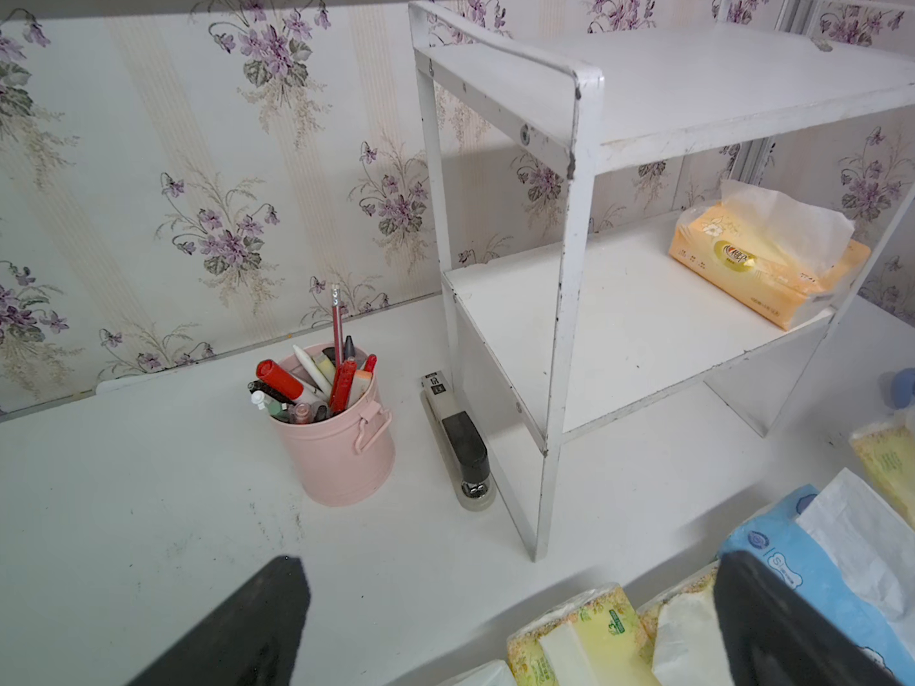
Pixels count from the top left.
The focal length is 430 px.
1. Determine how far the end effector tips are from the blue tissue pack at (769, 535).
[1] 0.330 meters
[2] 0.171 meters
1
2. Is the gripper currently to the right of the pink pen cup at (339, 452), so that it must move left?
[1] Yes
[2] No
1
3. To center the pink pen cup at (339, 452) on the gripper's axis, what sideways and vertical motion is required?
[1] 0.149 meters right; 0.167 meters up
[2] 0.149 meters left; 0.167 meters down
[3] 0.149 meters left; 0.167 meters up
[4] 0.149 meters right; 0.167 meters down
2
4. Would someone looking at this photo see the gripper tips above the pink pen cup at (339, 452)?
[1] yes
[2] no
2
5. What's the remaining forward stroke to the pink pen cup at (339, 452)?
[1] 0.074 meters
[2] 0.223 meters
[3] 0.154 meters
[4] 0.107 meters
2
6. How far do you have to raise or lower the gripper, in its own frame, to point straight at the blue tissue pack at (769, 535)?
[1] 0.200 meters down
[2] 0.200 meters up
1
